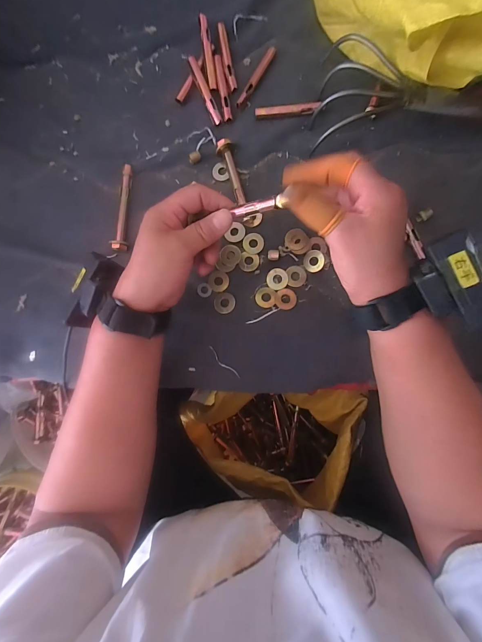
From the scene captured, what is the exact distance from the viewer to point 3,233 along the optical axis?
1.193 ft

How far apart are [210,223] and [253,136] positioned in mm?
176

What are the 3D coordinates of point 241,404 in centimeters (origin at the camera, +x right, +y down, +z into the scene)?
(0.2, 14.4, 52.2)

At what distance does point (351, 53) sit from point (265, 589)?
540 mm

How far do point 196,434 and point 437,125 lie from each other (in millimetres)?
537

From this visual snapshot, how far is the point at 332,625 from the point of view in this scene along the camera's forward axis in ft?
0.655

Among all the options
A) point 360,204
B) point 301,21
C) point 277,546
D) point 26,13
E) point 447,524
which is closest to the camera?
point 360,204

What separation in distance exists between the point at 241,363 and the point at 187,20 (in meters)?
0.444

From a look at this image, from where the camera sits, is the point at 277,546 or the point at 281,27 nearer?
the point at 277,546

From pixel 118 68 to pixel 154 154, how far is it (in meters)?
0.130

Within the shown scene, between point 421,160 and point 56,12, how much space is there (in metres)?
0.521

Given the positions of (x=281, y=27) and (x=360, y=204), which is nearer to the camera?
(x=360, y=204)

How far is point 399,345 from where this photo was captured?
22.9 cm

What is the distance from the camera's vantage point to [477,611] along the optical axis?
0.189 meters

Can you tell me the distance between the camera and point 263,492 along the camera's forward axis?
513 millimetres

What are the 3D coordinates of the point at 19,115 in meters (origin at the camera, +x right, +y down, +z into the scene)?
(-0.293, -0.274, 0.380)

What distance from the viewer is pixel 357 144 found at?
337mm

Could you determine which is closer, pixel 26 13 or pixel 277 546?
pixel 277 546

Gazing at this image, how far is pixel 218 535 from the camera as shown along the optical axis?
27.9 centimetres

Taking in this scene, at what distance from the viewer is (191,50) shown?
36.5 cm

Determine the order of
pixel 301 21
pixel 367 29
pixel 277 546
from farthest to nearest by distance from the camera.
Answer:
pixel 301 21
pixel 367 29
pixel 277 546

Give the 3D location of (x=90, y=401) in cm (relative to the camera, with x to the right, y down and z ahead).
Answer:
(-13.1, 6.9, 26.1)

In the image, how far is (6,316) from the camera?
1.190 ft
